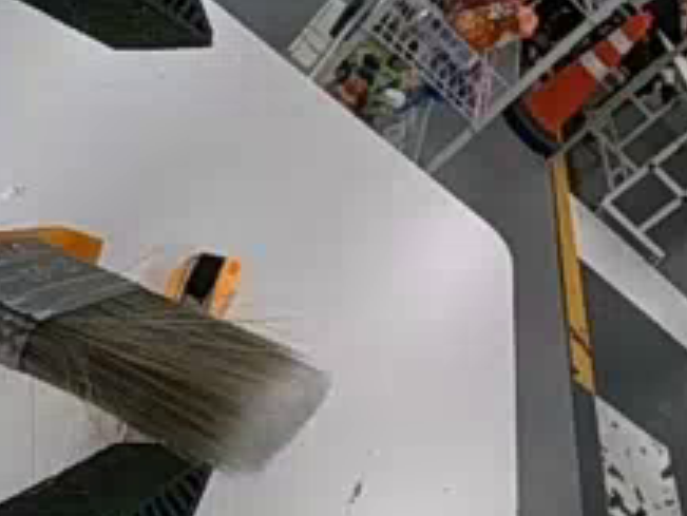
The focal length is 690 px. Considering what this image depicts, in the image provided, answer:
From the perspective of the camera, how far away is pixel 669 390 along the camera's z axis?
8.463 feet

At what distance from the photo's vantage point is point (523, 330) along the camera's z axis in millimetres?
2186

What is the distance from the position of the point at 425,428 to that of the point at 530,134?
2961mm

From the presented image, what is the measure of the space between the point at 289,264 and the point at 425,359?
0.129 meters

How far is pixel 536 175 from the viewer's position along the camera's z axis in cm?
310.2

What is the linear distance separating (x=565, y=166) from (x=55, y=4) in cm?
353.4

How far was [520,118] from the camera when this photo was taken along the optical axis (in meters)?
3.203

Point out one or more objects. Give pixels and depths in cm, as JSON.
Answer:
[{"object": "orange-and-white cone", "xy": [587, 80], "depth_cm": 300.9}]

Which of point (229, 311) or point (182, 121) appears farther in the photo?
point (182, 121)

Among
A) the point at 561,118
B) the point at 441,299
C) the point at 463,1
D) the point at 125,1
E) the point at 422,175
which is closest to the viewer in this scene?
the point at 125,1

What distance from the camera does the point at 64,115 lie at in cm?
46.0

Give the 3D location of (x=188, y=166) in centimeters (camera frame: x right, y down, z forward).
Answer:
(-10.4, -6.4, 50.1)

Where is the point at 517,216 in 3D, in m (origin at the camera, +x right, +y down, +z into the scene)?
(0.699, -0.165, 2.681)

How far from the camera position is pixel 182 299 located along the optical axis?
40.4cm

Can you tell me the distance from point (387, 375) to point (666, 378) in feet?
8.242

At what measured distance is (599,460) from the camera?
196.5 cm

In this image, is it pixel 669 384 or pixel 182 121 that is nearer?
pixel 182 121

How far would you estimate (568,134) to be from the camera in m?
3.391
